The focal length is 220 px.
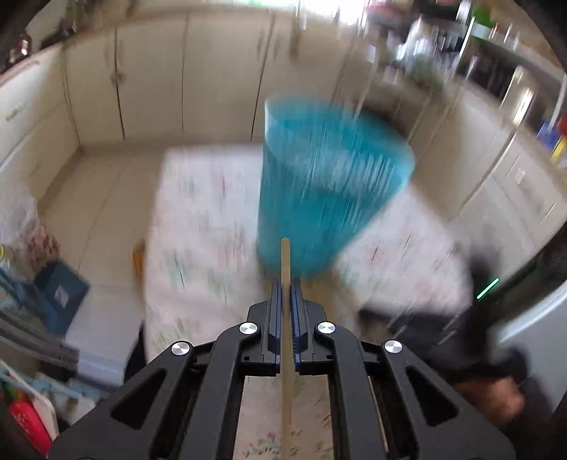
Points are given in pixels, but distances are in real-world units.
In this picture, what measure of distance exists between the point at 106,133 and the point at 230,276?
1.259 meters

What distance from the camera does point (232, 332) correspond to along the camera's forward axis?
0.077m

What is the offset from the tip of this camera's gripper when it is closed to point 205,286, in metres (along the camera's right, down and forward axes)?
(-0.084, 0.026, 0.092)

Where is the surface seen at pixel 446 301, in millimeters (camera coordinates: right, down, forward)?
(271, 117, 271)

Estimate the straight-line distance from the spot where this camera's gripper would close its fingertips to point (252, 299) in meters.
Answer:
0.111

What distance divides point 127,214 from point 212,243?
734 millimetres

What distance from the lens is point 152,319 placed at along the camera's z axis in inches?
7.18

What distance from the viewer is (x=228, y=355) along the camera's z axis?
6.4cm

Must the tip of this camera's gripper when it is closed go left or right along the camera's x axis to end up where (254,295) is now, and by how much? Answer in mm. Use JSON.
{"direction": "left", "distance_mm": 30}

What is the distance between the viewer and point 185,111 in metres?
0.884

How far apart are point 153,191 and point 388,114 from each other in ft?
4.048

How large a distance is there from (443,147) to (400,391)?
3.425 feet

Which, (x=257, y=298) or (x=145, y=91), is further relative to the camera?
(x=145, y=91)

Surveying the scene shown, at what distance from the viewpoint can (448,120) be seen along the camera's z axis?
0.656m

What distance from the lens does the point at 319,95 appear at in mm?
912

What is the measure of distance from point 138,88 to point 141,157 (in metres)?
0.388

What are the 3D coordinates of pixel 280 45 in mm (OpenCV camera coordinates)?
(-6, -807, 698)

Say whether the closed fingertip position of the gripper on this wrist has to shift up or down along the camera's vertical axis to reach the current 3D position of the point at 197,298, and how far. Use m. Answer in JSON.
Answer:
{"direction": "down", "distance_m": 0.037}

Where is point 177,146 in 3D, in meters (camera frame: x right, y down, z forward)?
(-0.575, -0.462, 1.032)

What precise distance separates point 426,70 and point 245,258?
0.995m

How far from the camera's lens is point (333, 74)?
82.9cm

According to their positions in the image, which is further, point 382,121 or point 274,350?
point 382,121

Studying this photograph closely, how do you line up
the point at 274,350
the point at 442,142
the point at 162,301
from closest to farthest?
the point at 274,350
the point at 162,301
the point at 442,142

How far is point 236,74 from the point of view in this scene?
0.783 metres

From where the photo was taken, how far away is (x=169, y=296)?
20.4 cm

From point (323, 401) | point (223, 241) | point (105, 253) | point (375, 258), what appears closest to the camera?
point (323, 401)
